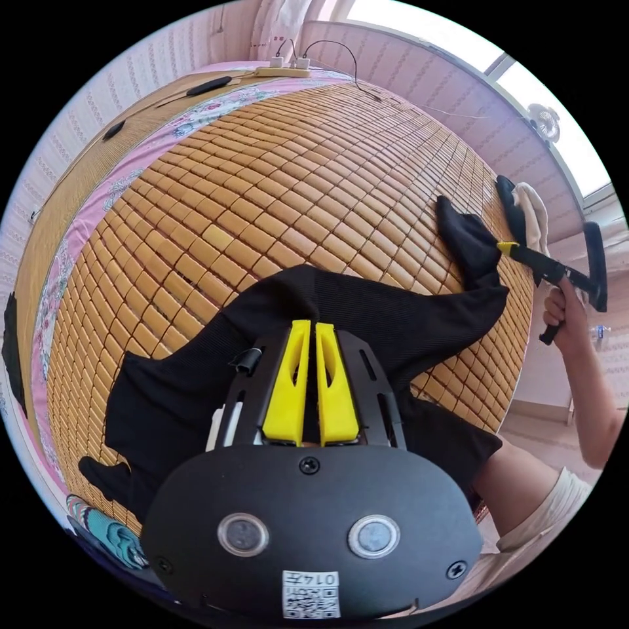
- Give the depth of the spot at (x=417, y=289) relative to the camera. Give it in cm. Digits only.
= 23.2
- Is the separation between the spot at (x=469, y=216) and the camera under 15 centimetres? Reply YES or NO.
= NO
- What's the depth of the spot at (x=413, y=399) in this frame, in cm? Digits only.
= 21.2
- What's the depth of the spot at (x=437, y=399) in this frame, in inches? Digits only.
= 8.4
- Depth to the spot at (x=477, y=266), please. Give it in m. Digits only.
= 0.248
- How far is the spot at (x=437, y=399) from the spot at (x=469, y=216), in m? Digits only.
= 0.380
